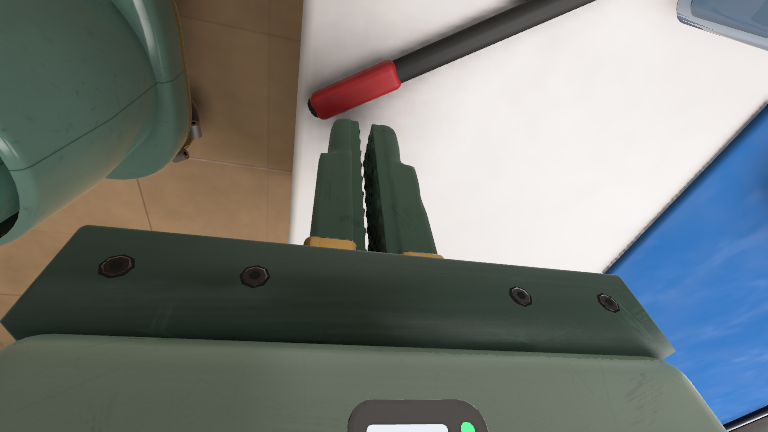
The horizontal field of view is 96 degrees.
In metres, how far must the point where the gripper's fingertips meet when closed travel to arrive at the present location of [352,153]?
0.029

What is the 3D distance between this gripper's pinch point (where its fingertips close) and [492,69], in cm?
6.7

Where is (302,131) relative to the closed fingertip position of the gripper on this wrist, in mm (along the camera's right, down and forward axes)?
(-29, -9, 17)

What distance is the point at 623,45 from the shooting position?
0.151 metres

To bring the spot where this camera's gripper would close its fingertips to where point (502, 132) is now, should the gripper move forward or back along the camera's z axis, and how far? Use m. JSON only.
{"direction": "forward", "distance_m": 0.025}

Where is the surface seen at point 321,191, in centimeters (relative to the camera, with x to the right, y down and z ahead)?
(-1.8, -0.7, 10.1)

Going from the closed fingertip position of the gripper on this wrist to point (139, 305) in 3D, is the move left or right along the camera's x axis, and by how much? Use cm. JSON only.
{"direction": "left", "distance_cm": 2.6}

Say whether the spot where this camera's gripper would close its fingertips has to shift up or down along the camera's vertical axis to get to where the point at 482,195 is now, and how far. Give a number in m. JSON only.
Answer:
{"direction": "down", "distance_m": 0.020}

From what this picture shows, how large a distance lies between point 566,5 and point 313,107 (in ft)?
0.352

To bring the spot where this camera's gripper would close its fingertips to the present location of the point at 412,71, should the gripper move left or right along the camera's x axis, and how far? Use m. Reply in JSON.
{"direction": "right", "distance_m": 0.022}

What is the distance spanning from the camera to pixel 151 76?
56.5cm

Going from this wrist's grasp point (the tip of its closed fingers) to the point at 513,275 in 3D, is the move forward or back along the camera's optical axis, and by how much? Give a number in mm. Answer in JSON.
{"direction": "back", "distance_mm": 76}

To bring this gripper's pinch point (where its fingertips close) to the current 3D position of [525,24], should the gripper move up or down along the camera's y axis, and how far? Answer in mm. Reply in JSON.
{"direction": "up", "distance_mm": 43}

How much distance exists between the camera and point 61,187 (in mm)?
433

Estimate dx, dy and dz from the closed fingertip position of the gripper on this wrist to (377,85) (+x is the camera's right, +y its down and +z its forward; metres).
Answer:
(0.007, -0.023, -0.004)

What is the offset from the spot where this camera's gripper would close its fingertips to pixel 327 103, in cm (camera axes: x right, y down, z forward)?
(-1.4, -1.7, -0.1)

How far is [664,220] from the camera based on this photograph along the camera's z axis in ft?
0.719

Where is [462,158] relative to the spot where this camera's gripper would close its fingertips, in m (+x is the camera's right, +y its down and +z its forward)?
(0.051, 0.001, 0.034)
